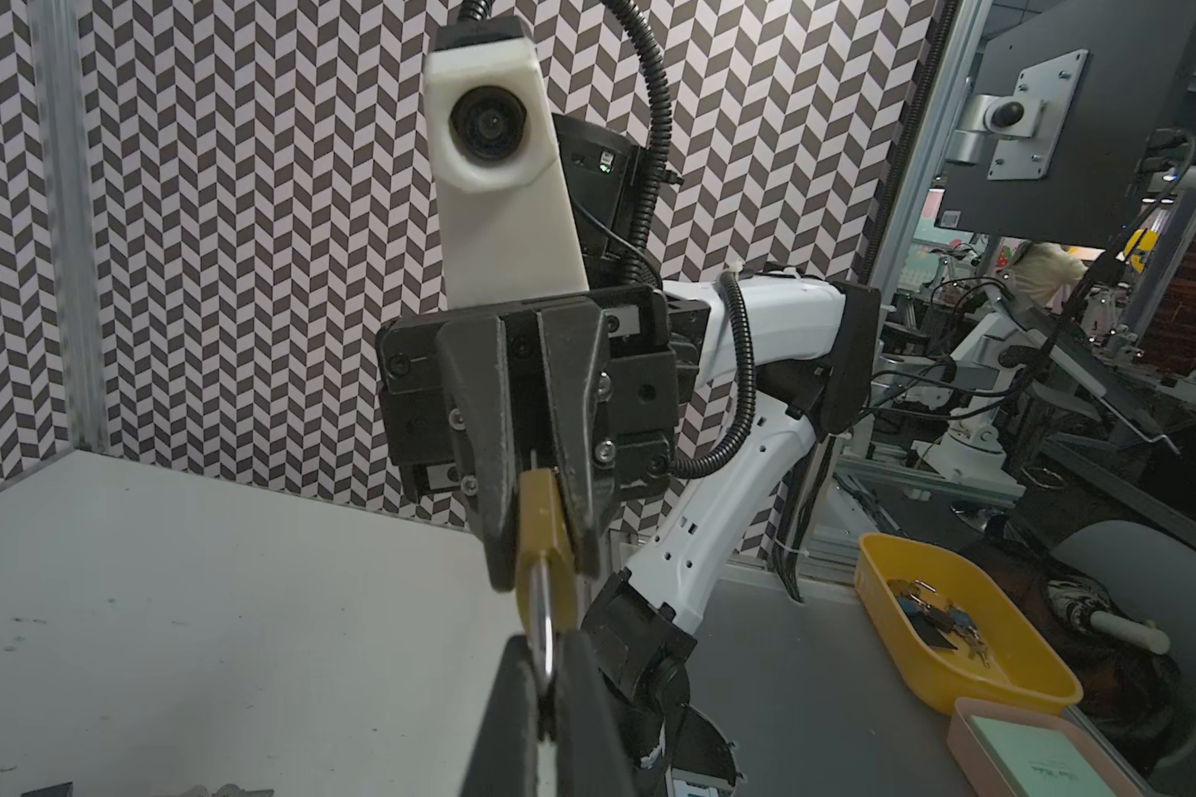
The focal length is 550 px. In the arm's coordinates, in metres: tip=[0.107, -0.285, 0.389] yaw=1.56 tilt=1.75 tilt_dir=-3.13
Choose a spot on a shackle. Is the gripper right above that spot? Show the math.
Shackle: at (542, 622)
Spot straight below the gripper: (529, 672)
Error right in the picture ~ 0.001 m
Error up in the picture ~ -0.001 m
Picture right, in the arm's axes = (cos(yaw), sin(yaw)) = (cos(1.56), sin(1.56)) = (0.011, 1.000)
Picture up, in the arm's axes = (-sin(yaw), cos(yaw)) = (-1.000, 0.011)
Move = error right * picture right + error up * picture up = 0.001 * (0.011, 1.000) + (-0.001) * (-1.000, 0.011) = (0.001, 0.001) m
Target = tip + move = (0.107, -0.285) + (0.001, 0.001) = (0.108, -0.284) m
Length of the move = sqrt(0.001**2 + 0.001**2) = 0.001 m
Lined up (within 0.02 m)? 0.001 < 0.02, so yes
